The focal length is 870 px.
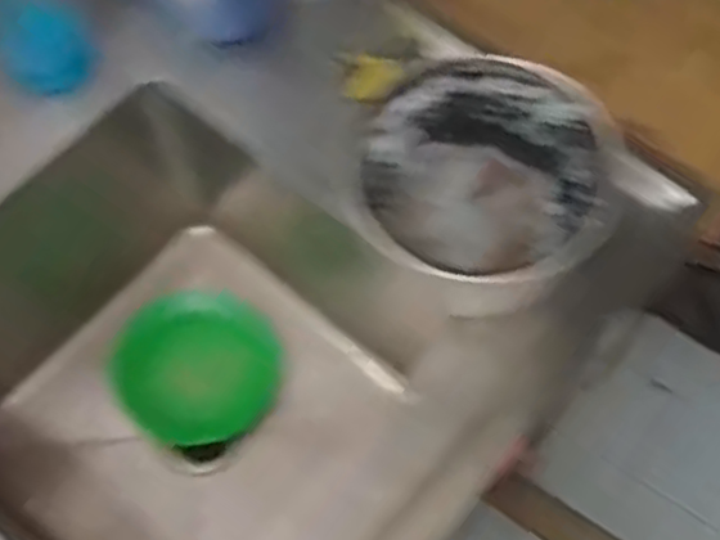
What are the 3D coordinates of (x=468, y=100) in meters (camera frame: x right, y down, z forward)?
(0.104, -0.157, 0.866)

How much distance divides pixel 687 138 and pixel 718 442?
0.640 metres

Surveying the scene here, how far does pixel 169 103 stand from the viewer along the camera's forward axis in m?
1.028

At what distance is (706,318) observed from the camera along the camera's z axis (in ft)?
4.676

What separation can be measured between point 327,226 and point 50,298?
0.371 m

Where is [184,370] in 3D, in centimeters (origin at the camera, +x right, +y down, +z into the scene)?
(-22.7, 13.4, 111.0)

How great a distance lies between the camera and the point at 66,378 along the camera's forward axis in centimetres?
111.0

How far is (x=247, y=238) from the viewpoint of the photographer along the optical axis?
121.2cm

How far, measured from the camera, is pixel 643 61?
1.507 m

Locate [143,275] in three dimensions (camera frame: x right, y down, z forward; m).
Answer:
(-0.296, 0.013, 1.193)

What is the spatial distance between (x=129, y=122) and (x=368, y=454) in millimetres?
479

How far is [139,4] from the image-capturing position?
0.973 metres

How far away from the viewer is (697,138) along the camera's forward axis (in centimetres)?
148.9

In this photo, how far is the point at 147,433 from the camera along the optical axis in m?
1.103

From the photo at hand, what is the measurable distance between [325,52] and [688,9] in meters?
0.660

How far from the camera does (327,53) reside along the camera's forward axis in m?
1.161

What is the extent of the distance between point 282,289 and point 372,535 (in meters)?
0.546

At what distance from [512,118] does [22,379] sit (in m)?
0.689
